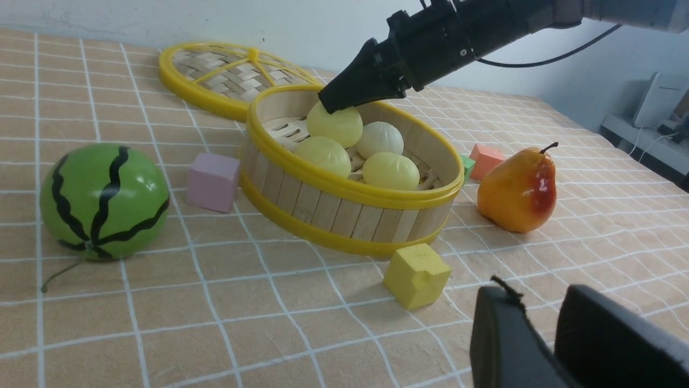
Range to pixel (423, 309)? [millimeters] Roughly 388 mm
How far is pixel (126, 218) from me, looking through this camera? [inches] Roughly 11.9 in
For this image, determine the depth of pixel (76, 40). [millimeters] Roughly 627 mm
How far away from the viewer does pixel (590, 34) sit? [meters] Roughly 1.105 m
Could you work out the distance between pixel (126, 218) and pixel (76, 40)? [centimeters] Roughly 44.3 cm
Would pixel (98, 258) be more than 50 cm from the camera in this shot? Nope
